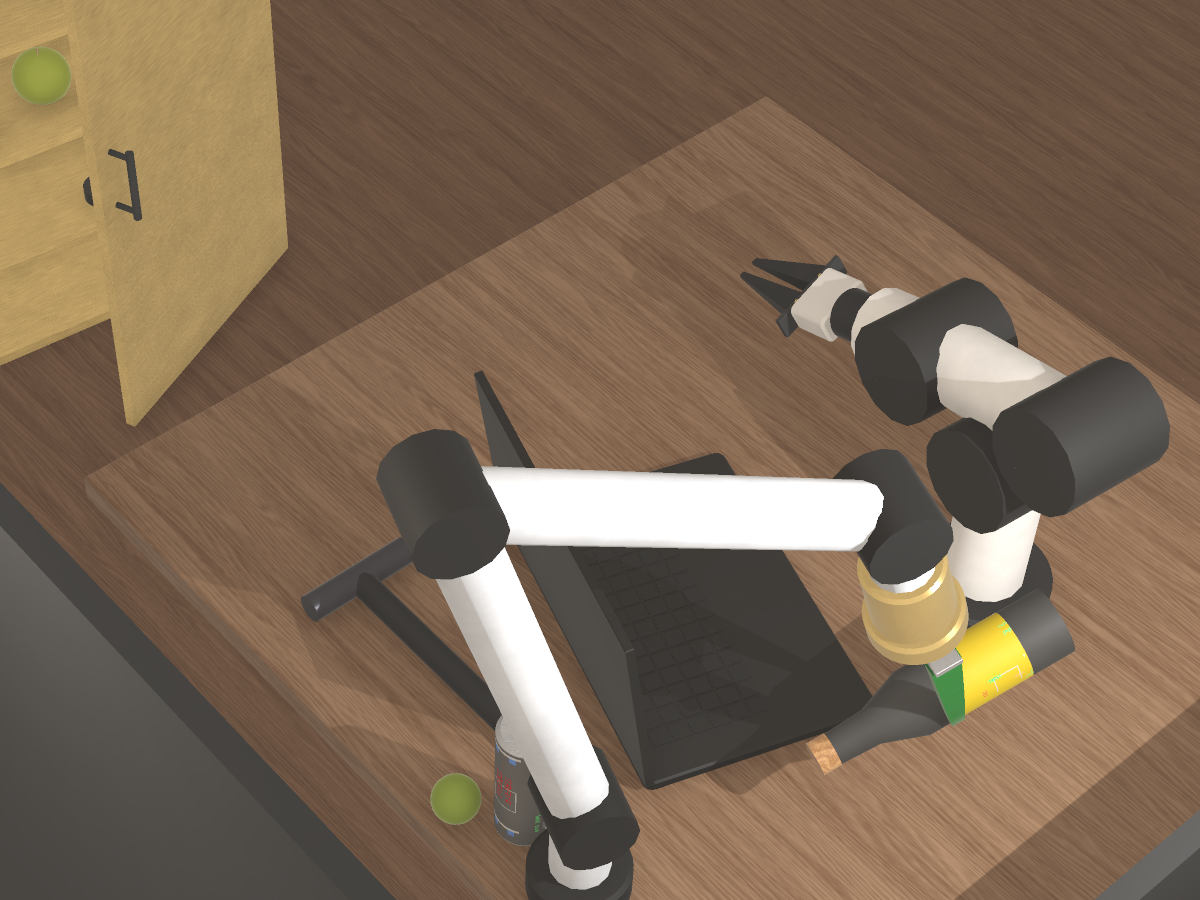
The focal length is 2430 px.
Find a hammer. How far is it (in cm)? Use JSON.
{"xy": [401, 622], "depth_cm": 216.6}
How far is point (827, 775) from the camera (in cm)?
210.1
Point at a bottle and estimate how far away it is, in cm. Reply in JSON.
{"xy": [985, 676], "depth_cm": 198.3}
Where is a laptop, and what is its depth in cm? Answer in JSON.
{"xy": [691, 638], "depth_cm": 218.0}
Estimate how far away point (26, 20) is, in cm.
312.5
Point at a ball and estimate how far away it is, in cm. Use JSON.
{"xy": [455, 799], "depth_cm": 202.2}
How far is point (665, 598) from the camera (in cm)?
221.0
